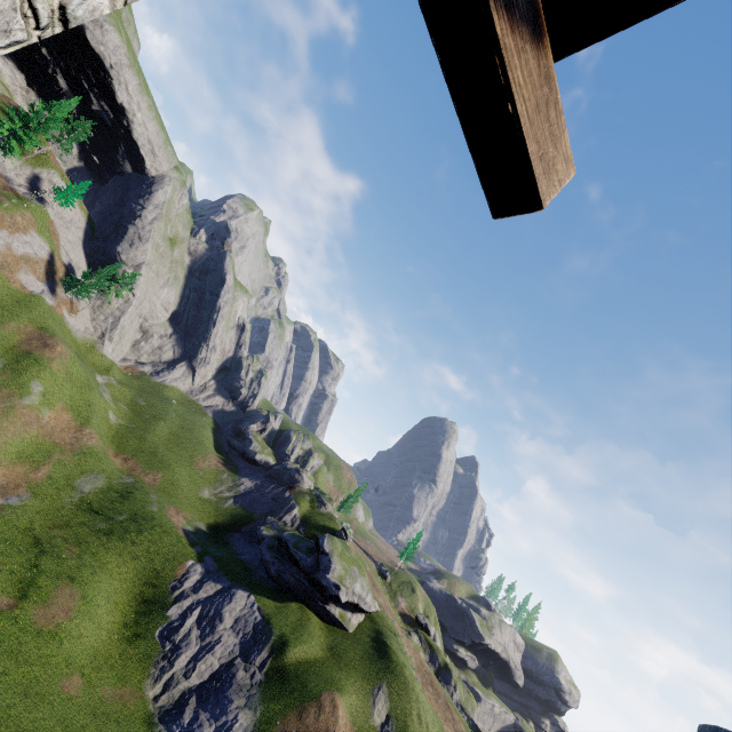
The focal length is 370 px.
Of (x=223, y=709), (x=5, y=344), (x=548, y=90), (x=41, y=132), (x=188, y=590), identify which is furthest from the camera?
(x=41, y=132)

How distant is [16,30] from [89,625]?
3969cm

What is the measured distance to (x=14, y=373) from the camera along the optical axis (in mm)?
40062

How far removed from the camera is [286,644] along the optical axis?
117 feet

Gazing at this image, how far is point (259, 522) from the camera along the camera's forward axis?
5550cm

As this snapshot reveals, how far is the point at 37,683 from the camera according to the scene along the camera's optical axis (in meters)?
22.8

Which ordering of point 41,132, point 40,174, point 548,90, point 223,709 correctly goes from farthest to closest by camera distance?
point 40,174
point 41,132
point 223,709
point 548,90

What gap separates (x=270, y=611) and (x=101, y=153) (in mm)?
84467

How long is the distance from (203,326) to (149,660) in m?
61.6

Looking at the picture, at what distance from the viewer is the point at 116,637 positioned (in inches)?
1204

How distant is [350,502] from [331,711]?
4315 centimetres

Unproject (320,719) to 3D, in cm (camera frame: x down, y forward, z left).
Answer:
(2961, 3061, 378)

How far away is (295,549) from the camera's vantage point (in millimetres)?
44750

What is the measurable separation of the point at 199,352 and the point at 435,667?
70310 millimetres

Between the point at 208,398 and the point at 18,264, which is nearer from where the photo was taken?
the point at 18,264

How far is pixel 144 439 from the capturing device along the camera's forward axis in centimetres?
5531

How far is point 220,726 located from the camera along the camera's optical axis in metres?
27.4

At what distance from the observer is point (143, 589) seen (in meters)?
35.6

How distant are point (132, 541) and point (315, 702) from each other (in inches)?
927

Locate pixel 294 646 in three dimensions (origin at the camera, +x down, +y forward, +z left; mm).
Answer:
(27475, 35812, 6995)

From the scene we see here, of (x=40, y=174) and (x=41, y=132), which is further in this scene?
(x=40, y=174)

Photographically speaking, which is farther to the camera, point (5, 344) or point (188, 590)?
point (5, 344)

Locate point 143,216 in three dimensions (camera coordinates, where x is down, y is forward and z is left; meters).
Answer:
(-28.42, 69.69, 42.36)
